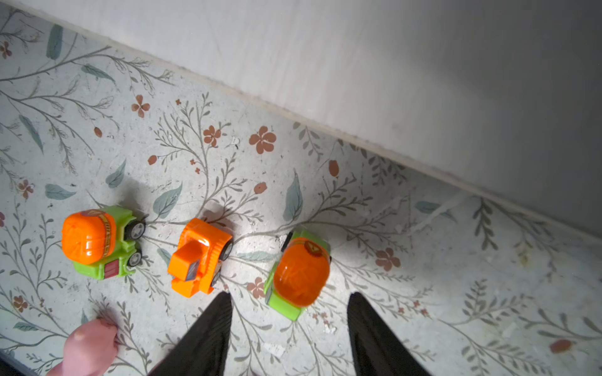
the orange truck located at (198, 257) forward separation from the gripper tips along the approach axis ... 3 cm
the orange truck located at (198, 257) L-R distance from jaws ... 5 cm left
